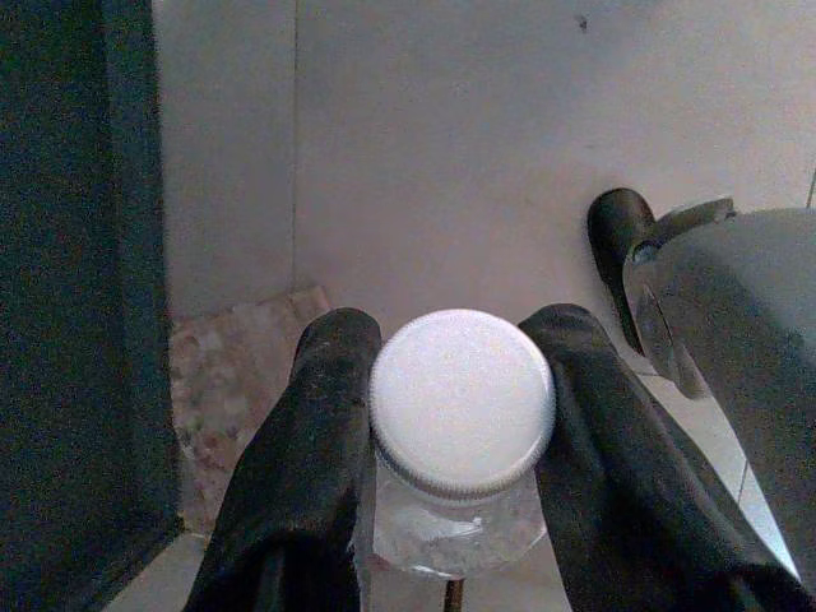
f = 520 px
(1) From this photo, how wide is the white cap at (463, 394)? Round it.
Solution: Just about 0.03 m.
